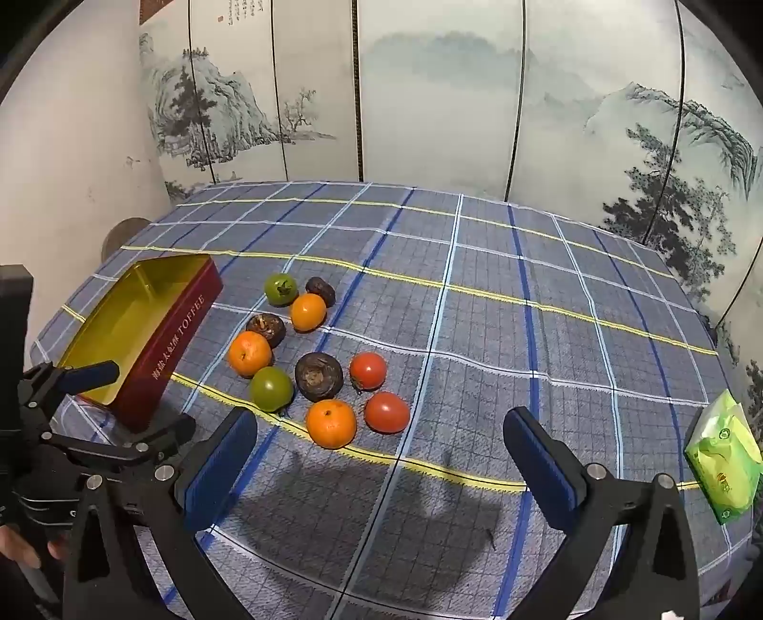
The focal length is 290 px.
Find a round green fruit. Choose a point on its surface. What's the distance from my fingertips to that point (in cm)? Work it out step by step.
Where the fingertips would meet: pixel (381, 404), depth: about 12.9 cm
Round green fruit: pixel (271, 388), depth: about 21.5 cm
Ahead = object depth - fingertip depth = 21.5 - 12.9 = 8.6 cm
Right of the fingertips: about -8.6 cm
Down from the fingertips: about 1.4 cm
Distance = sqrt(ahead^2 + right^2 + down^2) = sqrt(8.6^2 + (-8.6)^2 + 1.4^2) = 12.2 cm
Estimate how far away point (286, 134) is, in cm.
102.4
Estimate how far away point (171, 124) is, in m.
1.039
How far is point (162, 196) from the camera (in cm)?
141.3
